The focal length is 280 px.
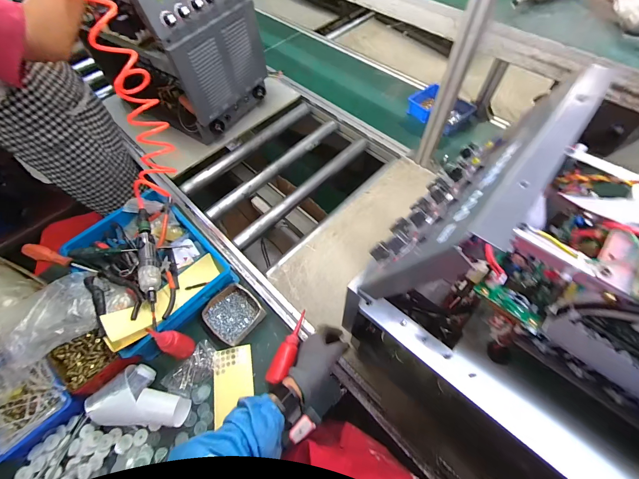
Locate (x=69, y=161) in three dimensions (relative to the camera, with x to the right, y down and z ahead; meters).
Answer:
(-0.703, -0.219, 0.800)

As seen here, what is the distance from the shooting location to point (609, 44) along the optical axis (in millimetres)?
542

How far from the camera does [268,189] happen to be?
46.41 inches

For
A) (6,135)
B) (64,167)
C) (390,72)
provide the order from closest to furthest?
1. (6,135)
2. (64,167)
3. (390,72)

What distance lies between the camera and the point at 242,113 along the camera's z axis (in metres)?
1.045

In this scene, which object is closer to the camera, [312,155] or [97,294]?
[97,294]

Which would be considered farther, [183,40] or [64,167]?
[64,167]

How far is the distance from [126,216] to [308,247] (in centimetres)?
49.9

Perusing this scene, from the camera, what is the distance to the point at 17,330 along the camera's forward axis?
0.549m

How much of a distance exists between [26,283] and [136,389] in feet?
1.229

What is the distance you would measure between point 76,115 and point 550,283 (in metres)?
1.116

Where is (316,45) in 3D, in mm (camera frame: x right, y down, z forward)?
(-14, -866, 1268)

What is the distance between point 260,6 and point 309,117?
2.802ft

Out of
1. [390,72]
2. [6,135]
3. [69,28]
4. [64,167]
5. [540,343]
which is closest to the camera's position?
[540,343]

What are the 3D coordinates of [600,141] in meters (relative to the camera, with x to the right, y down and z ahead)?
(0.910, -0.319, 0.921)

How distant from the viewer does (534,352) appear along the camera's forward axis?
14.10 inches

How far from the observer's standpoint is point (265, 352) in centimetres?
64.8

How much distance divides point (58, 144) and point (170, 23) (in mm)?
444

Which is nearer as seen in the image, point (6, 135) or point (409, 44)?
point (6, 135)

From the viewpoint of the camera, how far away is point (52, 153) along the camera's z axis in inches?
30.25

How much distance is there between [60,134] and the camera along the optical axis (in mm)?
771

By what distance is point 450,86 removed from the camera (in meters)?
0.693

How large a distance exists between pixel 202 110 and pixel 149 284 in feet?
1.846
